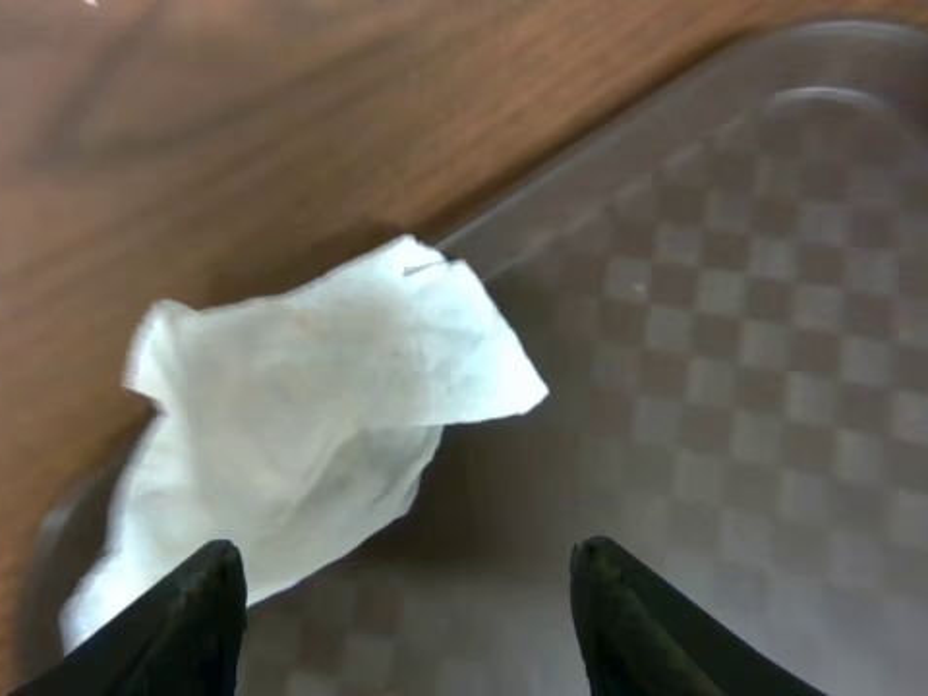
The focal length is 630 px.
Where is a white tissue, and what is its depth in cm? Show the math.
Pixel: (308, 383)
Edges: (248, 301), (319, 568)
Span in pixels = √((319 - 248)² + (568 - 301)²) = 276 px
True span ≈ 6.7 cm
Depth = focal length × true span / span in pixels = 630 × 6.7 / 276 = 15.3 cm
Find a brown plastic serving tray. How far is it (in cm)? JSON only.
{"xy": [749, 263], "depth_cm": 17.2}
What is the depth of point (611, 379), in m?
0.17
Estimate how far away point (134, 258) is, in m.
0.20
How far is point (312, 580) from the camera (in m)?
0.17
